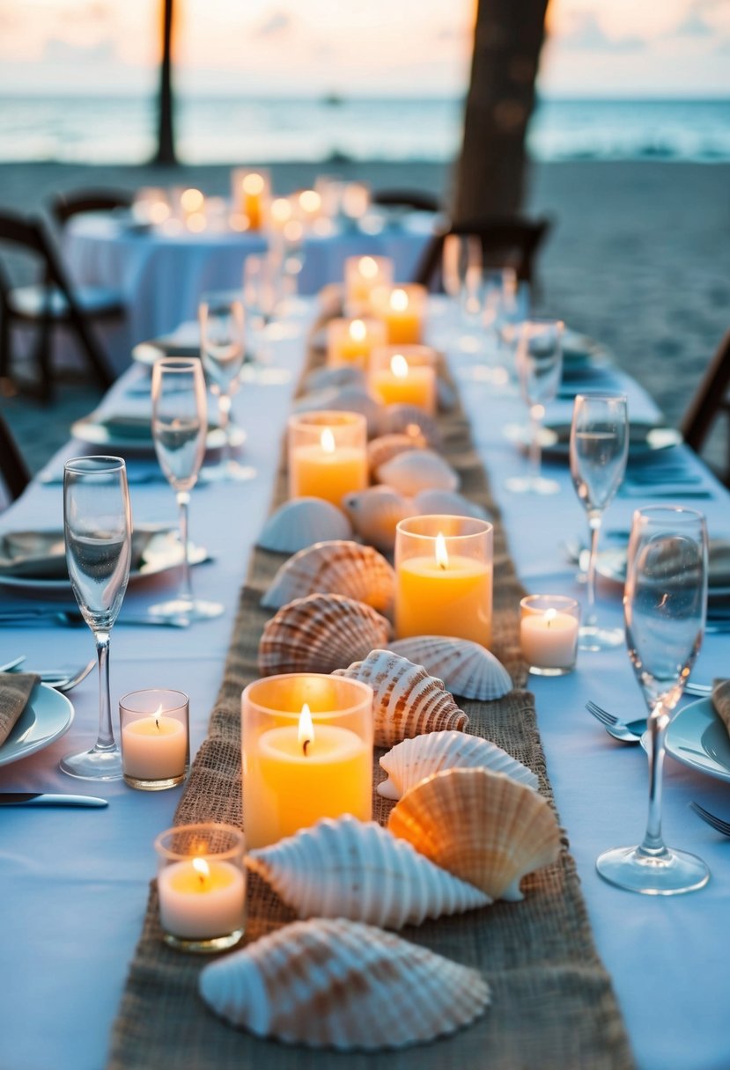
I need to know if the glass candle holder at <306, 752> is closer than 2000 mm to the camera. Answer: Yes.
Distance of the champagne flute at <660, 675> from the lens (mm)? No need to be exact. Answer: It's roughly 1096 mm from the lens.
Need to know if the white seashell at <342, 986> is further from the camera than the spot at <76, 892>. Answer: No.
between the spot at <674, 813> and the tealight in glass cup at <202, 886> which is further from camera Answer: The spot at <674, 813>.
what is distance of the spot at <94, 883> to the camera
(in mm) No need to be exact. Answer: Estimated at 1139 mm.
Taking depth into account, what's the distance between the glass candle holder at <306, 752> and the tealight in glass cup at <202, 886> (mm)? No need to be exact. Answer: I get 107 mm.
